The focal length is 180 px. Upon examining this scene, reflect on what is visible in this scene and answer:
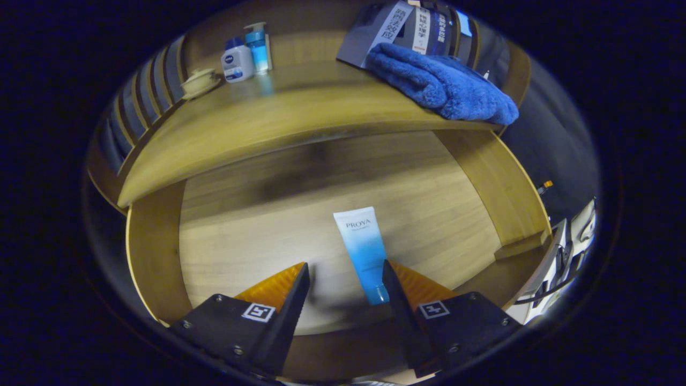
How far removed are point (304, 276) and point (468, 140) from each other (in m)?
0.322

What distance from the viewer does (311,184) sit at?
0.242 metres

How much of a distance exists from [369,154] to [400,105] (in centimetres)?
13.6

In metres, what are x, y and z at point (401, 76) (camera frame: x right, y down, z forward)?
(0.059, -0.155, 0.137)

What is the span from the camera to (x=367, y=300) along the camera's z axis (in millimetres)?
166

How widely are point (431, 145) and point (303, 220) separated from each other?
278 millimetres

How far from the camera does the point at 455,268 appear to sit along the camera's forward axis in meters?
0.182

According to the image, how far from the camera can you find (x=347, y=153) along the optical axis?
0.275m

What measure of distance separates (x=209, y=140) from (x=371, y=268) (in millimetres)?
219

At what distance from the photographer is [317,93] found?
148 mm

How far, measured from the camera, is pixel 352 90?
155mm

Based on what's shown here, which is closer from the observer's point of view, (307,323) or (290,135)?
(290,135)

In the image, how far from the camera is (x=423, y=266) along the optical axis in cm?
18.7

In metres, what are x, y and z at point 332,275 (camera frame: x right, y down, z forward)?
(-0.017, 0.097, 0.181)

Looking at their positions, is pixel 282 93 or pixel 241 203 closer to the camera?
pixel 282 93

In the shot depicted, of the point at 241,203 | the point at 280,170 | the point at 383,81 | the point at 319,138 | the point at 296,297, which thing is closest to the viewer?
the point at 296,297

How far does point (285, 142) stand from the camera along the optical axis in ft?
0.363
